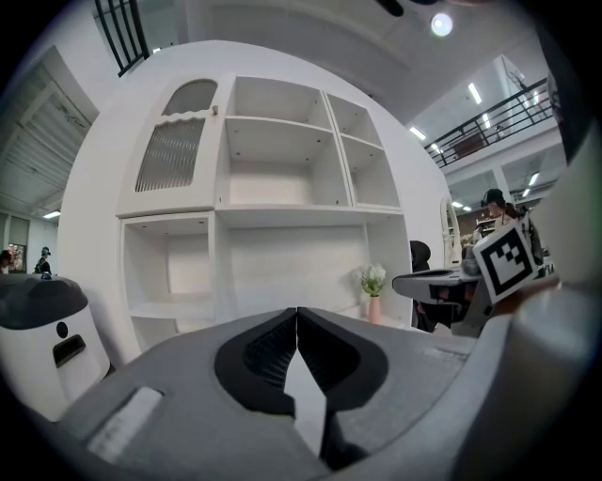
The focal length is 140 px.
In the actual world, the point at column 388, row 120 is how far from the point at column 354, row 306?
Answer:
1844 mm.
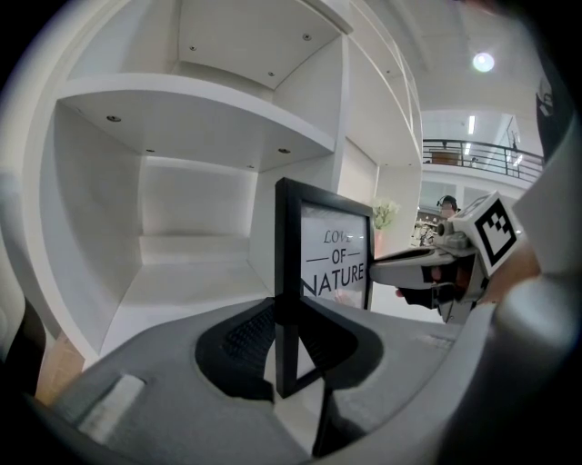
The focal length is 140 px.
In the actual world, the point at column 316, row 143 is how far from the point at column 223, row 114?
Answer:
90 mm.
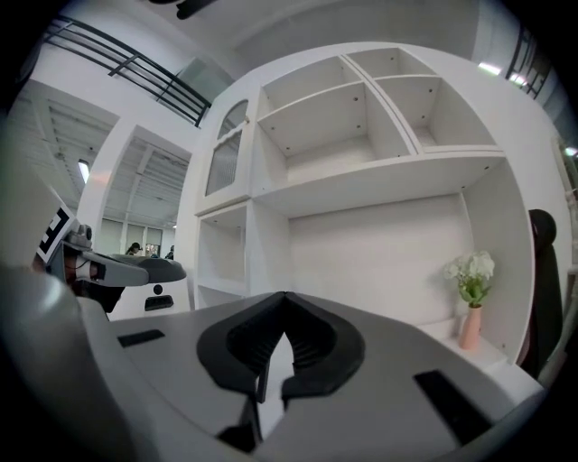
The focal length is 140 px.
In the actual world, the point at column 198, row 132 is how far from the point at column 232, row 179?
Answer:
2008 mm.
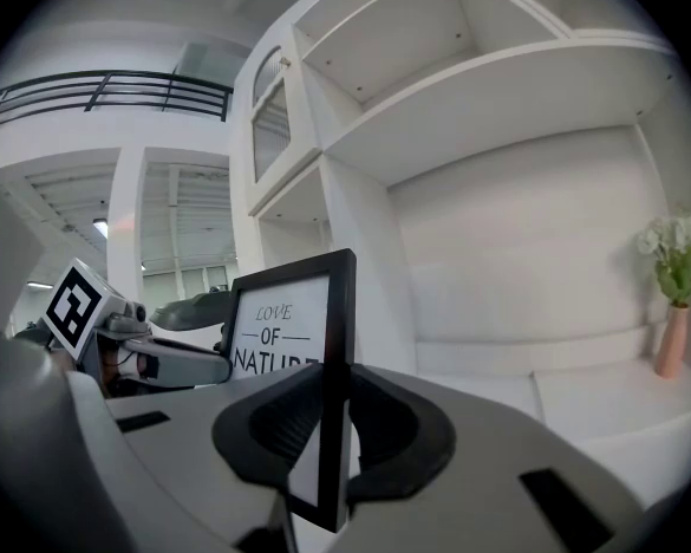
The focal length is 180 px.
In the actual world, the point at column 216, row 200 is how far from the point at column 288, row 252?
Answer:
2833 mm.
